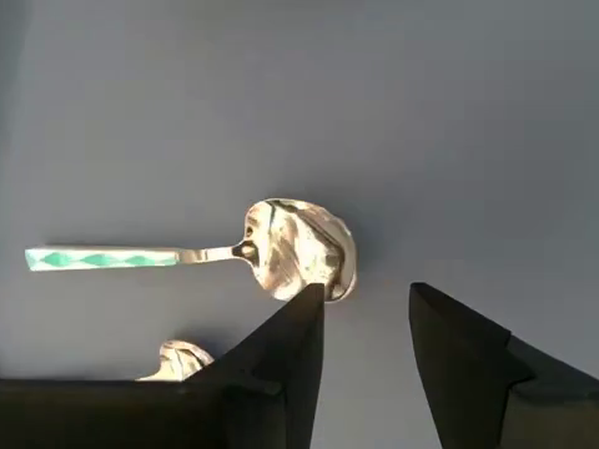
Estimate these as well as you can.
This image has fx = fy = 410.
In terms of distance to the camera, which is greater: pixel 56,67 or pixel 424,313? pixel 56,67
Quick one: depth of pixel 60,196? 196 millimeters
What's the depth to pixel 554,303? 109 millimeters
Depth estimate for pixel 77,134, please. 181 millimeters
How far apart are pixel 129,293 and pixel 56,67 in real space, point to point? 102 millimeters
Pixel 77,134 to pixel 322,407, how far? 154 millimeters
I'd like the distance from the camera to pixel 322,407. 155 millimeters
